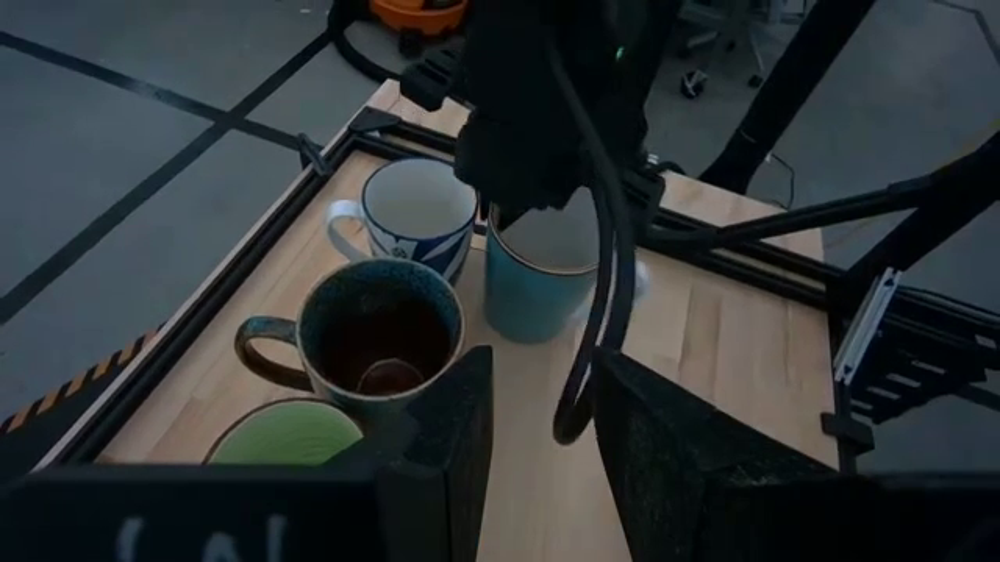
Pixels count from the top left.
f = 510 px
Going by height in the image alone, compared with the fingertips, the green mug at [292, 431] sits lower.
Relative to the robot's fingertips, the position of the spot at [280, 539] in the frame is lower.
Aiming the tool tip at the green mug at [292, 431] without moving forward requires 5.0 inches to the left and 4.5 inches down.
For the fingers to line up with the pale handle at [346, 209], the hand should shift 5.0 inches to the left.
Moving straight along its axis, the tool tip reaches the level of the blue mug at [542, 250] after 10.0 inches.
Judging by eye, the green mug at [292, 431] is 10.8 inches from the camera.
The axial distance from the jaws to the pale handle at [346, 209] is 10.6 inches.
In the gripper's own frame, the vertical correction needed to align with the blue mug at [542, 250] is 1.8 inches down.
